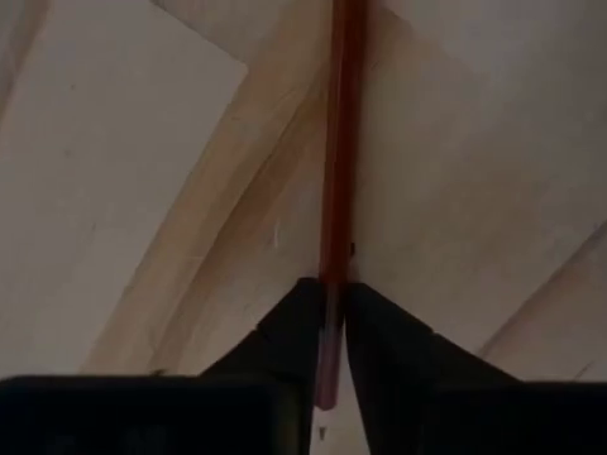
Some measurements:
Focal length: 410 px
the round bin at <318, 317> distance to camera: not found
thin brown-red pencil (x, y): <335, 190>
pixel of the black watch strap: not in frame
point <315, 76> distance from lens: 7.5 cm
